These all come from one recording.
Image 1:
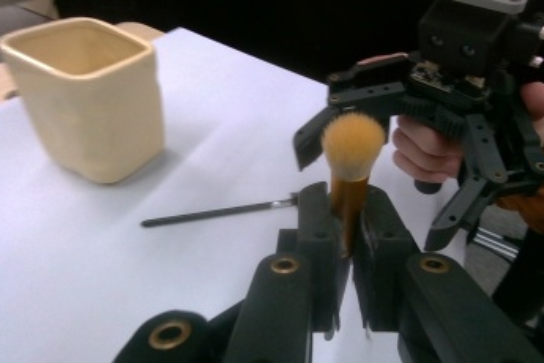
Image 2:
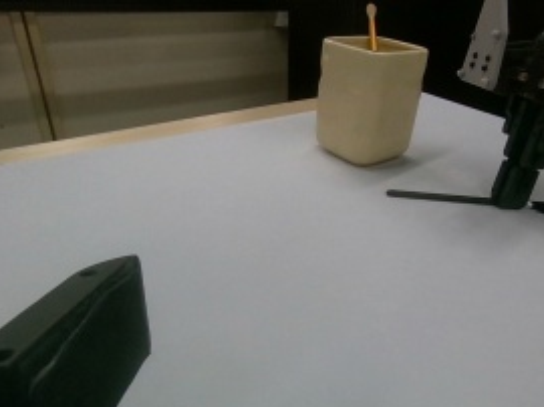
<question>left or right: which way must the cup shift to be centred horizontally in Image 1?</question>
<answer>right</answer>
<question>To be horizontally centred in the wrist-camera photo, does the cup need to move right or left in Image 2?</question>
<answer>left</answer>
